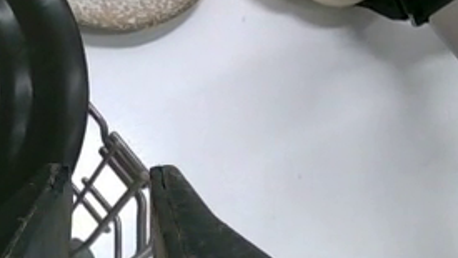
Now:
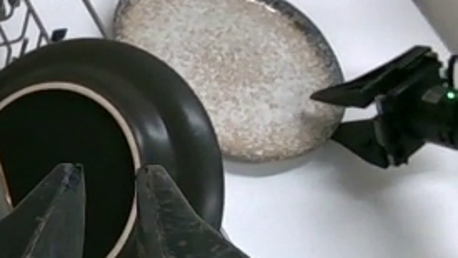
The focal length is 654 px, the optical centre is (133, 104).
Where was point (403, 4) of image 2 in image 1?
out of view
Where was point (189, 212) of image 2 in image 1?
on the gripper
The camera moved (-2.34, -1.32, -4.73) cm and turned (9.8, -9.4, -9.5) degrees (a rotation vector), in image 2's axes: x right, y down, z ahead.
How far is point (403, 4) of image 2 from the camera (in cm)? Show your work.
Same point in image 1: out of view, so can't triangulate
Depth ≈ 92.5 cm
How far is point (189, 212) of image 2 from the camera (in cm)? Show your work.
Same point in image 1: it moves with the camera, so can't triangulate
Depth ≈ 11.1 cm
